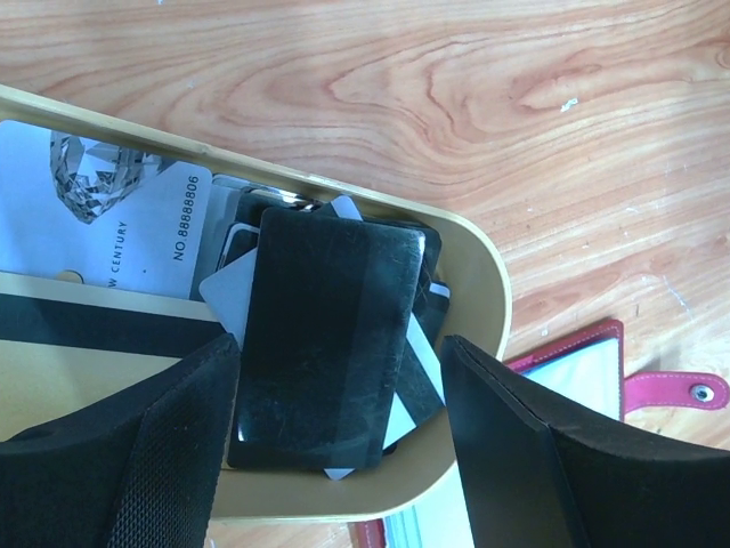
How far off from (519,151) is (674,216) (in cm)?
11.3

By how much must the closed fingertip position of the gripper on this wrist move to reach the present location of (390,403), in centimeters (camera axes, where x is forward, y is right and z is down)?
(1.1, 1.7, 2.2)

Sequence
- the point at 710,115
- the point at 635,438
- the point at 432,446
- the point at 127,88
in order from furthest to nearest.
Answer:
the point at 710,115 → the point at 432,446 → the point at 127,88 → the point at 635,438

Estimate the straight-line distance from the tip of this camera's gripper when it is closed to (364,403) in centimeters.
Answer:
2.4

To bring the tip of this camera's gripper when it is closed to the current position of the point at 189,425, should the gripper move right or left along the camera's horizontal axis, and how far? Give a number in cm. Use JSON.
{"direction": "left", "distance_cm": 3.0}

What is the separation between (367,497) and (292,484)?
2.6 cm

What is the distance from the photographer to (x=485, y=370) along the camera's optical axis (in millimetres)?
111

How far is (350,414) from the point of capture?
157 millimetres

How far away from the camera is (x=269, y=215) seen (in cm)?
13.7

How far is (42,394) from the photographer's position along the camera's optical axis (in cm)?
12.9

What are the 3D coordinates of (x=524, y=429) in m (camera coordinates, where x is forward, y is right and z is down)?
(0.084, 0.027, 0.026)

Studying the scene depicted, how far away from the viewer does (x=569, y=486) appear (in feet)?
0.224

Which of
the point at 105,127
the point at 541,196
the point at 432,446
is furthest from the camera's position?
the point at 541,196

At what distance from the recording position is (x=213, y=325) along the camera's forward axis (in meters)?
0.146

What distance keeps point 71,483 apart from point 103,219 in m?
0.090

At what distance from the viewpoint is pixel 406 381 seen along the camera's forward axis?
6.66 inches

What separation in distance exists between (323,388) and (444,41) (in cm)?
13.2

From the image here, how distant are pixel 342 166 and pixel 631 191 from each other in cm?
15.4

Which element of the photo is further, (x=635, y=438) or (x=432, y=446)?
(x=432, y=446)

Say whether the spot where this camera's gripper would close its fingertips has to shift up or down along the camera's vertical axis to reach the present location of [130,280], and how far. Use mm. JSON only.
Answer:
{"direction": "up", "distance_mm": 18}

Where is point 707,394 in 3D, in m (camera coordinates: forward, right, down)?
(0.265, 0.180, 0.063)

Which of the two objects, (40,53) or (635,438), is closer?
(635,438)

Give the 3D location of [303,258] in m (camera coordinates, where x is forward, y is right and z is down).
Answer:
(0.143, -0.018, -0.004)

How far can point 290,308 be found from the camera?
14.5 cm

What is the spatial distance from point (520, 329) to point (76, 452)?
7.97 inches

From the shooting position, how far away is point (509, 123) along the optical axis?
0.671 ft
